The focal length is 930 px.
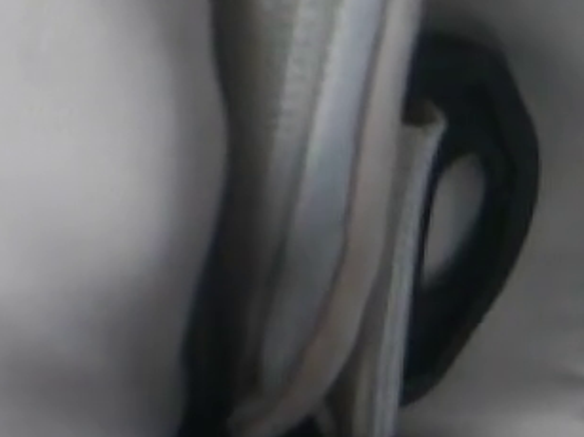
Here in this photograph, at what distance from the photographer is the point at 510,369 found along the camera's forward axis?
5.48 inches

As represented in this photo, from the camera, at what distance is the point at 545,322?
13.8cm

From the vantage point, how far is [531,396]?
140 millimetres

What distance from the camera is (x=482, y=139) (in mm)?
115

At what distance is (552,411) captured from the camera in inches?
5.52

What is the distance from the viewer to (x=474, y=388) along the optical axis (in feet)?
0.46
